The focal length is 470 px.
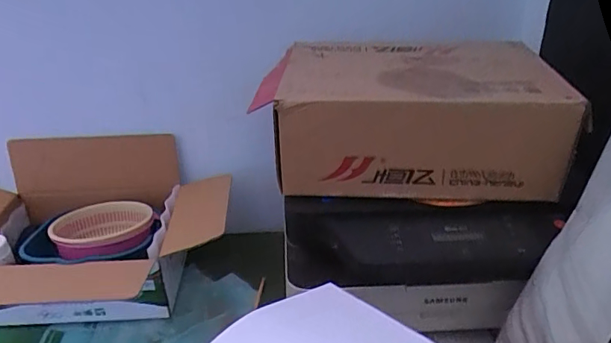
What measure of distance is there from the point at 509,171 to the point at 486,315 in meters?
0.204

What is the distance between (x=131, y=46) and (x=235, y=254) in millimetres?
441

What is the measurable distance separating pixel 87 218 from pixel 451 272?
60.8 centimetres

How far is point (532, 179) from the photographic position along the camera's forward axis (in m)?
0.542

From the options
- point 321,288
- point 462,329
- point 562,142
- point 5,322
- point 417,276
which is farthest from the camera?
point 5,322

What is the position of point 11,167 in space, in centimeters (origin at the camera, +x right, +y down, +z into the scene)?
(-51.6, -0.7, 83.2)

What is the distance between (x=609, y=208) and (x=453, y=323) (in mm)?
271

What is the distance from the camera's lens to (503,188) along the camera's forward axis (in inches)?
21.58

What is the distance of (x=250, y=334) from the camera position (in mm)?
391

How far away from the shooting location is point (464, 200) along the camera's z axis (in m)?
0.565

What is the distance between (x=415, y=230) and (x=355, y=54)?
26.9cm

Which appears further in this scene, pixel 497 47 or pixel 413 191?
pixel 497 47

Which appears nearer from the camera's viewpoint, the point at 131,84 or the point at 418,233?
the point at 418,233

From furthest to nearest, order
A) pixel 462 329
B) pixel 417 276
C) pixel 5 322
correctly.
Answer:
pixel 5 322 > pixel 462 329 > pixel 417 276

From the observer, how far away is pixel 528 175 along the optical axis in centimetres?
54.3

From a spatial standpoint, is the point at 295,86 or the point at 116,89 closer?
the point at 295,86

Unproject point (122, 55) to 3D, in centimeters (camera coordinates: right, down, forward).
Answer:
(-21.7, -13.8, 56.4)

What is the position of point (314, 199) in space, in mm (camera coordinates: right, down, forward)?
(10, 34, 574)

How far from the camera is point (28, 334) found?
28.99 inches

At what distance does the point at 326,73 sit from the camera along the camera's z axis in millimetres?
595

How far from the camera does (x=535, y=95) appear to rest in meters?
0.513

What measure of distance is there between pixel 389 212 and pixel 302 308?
19.5 centimetres

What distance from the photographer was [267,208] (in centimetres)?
101.8
